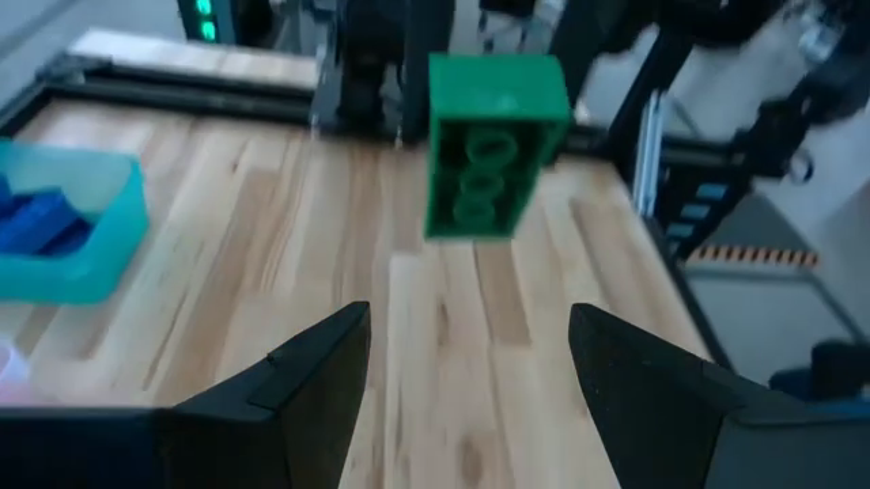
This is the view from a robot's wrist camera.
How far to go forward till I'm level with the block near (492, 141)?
2.5 centimeters
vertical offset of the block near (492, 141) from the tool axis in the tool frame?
up by 4.2 centimeters
